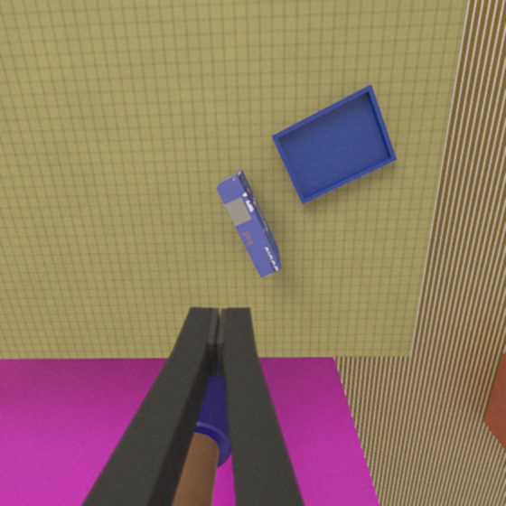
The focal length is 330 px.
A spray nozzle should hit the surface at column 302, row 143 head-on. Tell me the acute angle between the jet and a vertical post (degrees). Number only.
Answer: 0
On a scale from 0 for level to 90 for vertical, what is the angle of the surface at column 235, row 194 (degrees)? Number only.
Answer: 0
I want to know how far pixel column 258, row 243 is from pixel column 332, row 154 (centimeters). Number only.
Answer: 11.4
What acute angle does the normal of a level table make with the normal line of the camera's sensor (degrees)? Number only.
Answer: 20
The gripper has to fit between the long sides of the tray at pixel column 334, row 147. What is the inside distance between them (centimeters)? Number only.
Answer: 6.3
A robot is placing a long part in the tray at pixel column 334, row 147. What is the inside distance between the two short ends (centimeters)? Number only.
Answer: 8.8
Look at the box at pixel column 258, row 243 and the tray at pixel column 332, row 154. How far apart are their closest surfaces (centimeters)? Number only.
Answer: 3.9
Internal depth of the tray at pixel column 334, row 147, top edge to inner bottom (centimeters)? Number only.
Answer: 0.9
